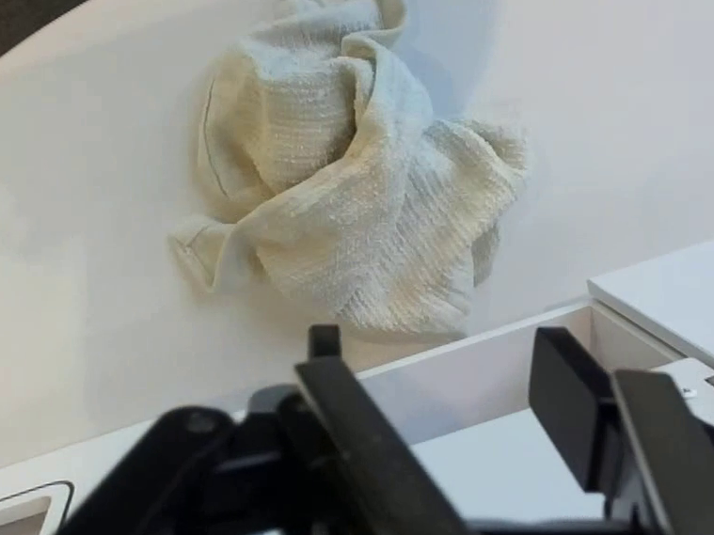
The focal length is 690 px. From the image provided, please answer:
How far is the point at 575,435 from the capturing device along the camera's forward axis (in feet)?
0.489

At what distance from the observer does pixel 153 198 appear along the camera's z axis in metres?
0.436

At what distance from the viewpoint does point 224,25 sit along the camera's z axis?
1.376 feet

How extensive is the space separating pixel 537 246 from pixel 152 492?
0.410m

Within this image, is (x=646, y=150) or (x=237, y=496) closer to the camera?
(x=237, y=496)

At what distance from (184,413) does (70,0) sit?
40.21 inches

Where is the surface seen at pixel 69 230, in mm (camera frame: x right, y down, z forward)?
(-186, -24, 435)

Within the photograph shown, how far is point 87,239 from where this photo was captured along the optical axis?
1.433 ft

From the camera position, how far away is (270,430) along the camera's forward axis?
0.395ft

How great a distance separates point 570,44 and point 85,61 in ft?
0.986

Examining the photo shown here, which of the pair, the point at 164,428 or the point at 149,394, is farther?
the point at 149,394

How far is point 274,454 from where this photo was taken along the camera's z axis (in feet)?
0.374

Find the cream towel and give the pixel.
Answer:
(360, 184)

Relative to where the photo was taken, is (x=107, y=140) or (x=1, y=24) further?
(x=1, y=24)

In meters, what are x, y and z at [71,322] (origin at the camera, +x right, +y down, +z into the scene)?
(-0.189, 0.037, 0.446)

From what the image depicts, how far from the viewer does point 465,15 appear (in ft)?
1.436

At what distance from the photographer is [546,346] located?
16.7 cm

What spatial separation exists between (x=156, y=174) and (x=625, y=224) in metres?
0.311
